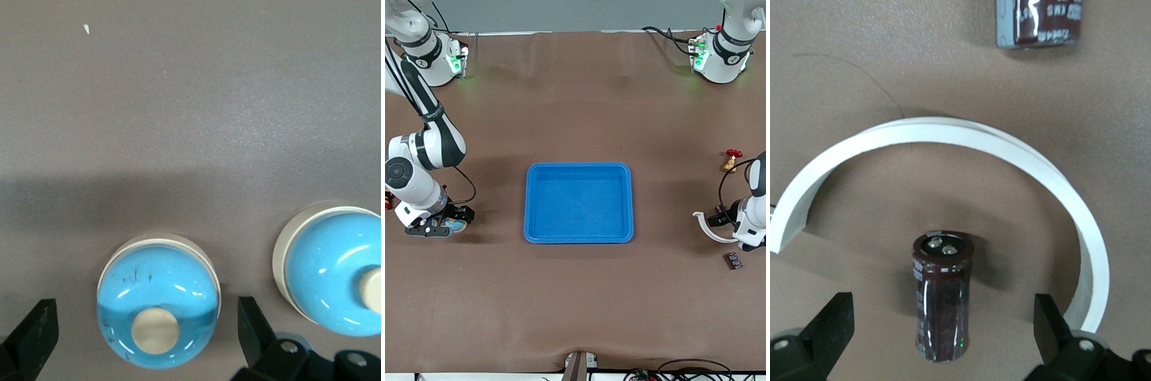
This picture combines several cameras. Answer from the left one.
**Question:** Quick one: lateral offset from the jaws to the blue bell @ (159, 305), in centimeters?
**Answer:** Right by 0.7 centimetres.

**Question:** distance from camera to the blue bell @ (159, 305)?
A) 8.7 centimetres B) 6.1 centimetres C) 12.4 centimetres
**Answer:** C) 12.4 centimetres

